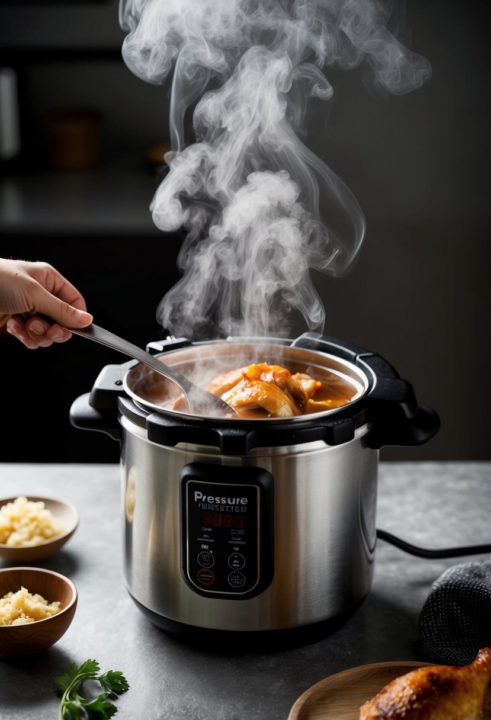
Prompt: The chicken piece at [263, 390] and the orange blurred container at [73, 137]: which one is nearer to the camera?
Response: the chicken piece

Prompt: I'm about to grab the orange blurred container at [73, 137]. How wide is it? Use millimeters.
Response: 118 mm

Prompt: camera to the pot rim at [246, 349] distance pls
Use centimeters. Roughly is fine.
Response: 121 cm

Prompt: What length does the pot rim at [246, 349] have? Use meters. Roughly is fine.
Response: 0.24 m

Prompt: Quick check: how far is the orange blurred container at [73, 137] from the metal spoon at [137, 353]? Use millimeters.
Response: 1268 mm

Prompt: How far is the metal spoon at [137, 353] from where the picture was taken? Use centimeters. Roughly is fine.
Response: 109 cm

